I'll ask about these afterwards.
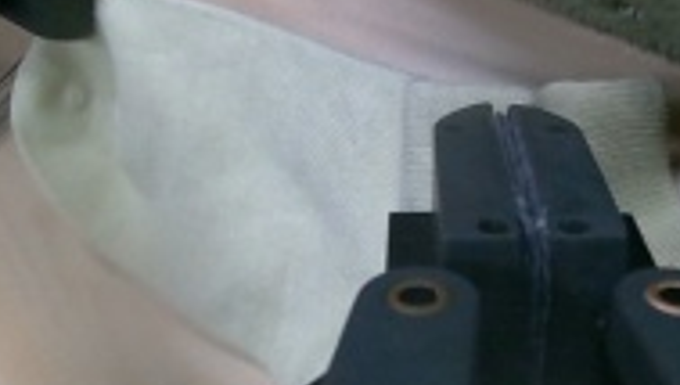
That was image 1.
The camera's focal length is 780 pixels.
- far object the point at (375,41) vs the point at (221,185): point at (375,41)
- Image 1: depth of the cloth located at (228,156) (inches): 7.1
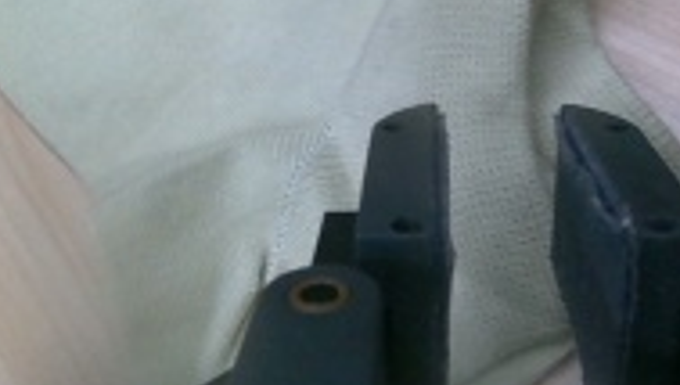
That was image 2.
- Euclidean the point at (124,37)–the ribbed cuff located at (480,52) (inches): 4.0
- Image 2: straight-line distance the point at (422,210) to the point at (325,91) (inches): 3.2
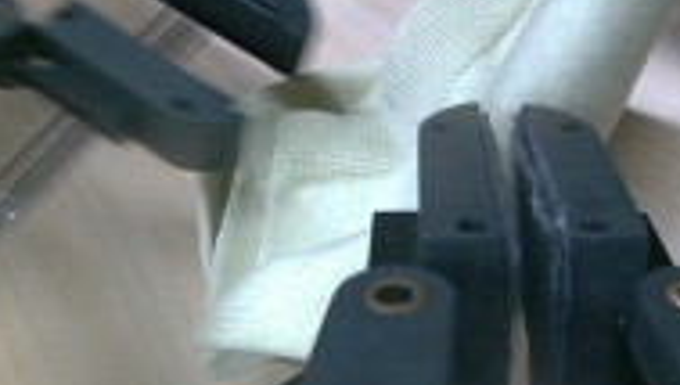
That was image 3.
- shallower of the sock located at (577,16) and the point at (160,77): sock located at (577,16)
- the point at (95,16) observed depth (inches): 5.7
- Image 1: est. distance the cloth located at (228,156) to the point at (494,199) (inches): 4.2
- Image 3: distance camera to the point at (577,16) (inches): 3.8
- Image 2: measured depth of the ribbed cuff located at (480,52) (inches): 4.4
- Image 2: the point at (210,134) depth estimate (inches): 6.3
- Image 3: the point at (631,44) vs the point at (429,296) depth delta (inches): 1.3
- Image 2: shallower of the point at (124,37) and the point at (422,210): point at (422,210)
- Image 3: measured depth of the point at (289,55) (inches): 6.4
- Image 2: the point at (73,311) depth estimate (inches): 6.4
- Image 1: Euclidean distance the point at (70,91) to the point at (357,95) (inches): 3.2
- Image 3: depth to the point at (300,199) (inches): 6.5
